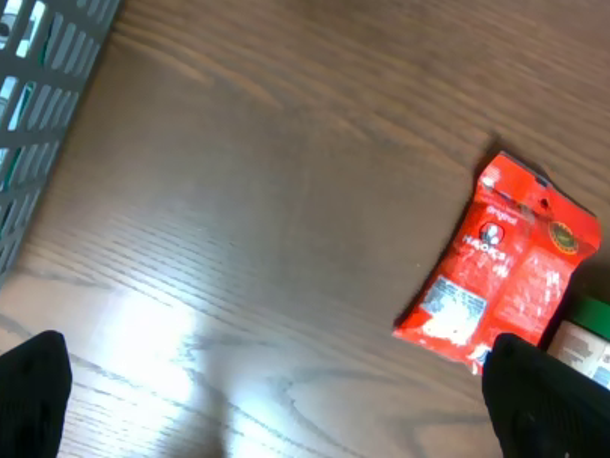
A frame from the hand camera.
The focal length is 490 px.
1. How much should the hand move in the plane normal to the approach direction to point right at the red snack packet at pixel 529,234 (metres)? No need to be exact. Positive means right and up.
+0.20, -0.12
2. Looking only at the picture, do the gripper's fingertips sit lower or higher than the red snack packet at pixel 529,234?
lower
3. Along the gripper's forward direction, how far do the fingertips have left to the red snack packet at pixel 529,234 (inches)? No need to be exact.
10
